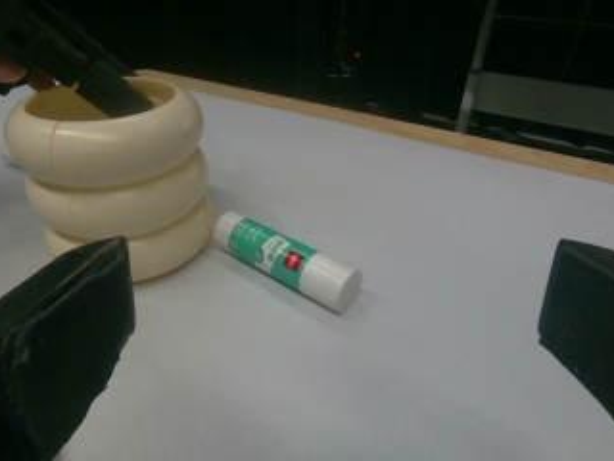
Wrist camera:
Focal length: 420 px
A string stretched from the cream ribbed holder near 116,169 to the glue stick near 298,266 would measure 11 cm.
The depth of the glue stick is 23 cm.
